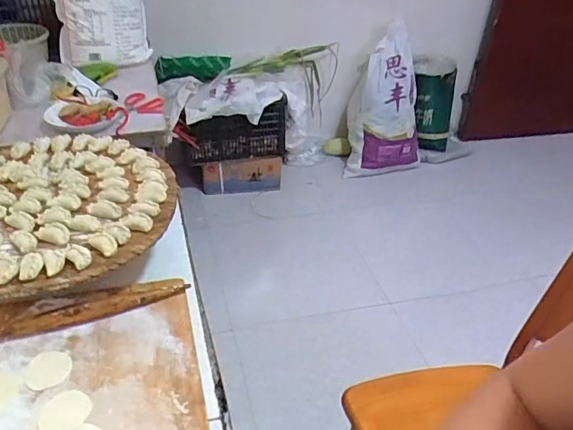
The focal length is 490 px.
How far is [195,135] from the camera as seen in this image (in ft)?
7.417

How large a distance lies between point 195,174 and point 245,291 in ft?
2.849

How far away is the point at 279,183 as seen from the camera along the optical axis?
2409 mm

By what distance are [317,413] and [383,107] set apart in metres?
1.368

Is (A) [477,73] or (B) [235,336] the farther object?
(A) [477,73]

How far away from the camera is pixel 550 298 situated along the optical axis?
3.238 ft

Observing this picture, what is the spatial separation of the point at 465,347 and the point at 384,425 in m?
0.906

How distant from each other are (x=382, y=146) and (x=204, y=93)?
90.0cm

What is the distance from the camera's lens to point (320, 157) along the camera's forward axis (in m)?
2.583

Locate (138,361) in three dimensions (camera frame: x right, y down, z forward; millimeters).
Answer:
(-224, 222, 726)

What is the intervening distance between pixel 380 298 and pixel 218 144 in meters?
1.061

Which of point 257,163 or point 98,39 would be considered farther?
point 257,163

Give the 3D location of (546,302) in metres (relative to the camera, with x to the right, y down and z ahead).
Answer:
(0.513, 0.172, 0.990)

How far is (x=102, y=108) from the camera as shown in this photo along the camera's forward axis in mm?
1305

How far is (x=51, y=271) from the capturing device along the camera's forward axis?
0.719m

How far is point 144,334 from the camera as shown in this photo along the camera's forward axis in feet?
2.522

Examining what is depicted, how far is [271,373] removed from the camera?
1.534 meters

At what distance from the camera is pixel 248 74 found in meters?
2.404

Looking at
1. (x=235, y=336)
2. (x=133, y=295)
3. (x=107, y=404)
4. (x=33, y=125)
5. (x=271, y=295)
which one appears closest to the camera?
(x=107, y=404)

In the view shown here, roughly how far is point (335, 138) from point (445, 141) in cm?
56.1

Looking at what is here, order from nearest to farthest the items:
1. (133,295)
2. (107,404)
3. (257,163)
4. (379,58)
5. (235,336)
(107,404)
(133,295)
(235,336)
(379,58)
(257,163)

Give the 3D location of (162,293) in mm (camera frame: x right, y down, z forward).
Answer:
(-213, 135, 820)

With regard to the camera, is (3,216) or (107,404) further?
(3,216)
